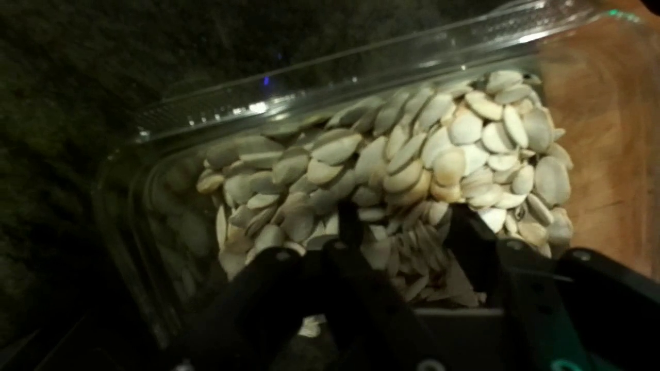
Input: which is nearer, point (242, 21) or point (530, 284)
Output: point (530, 284)
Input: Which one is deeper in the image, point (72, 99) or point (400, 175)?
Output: point (72, 99)
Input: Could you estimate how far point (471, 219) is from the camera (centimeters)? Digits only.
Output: 14.7
